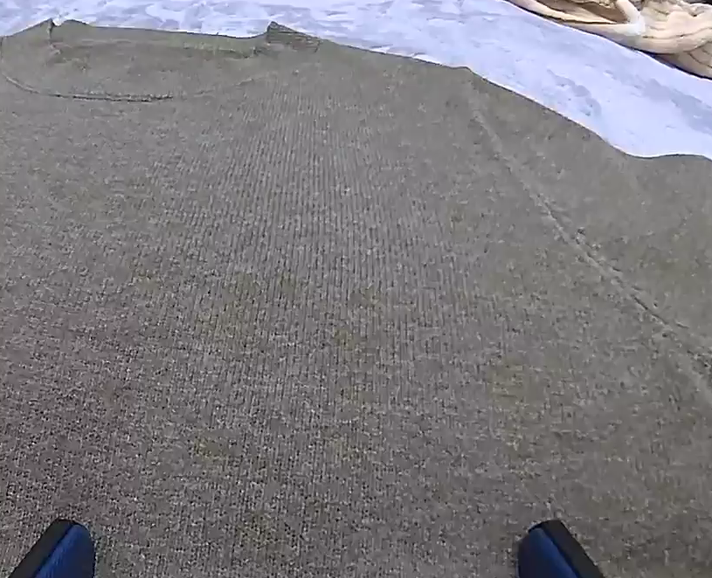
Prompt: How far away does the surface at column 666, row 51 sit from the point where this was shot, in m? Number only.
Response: 0.514

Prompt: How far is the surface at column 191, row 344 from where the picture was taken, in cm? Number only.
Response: 12.2

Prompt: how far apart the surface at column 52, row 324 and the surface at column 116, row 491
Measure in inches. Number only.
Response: 2.0

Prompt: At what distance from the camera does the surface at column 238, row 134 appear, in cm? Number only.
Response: 19.3

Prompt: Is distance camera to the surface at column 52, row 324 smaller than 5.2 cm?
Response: no

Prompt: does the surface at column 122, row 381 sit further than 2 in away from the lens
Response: yes

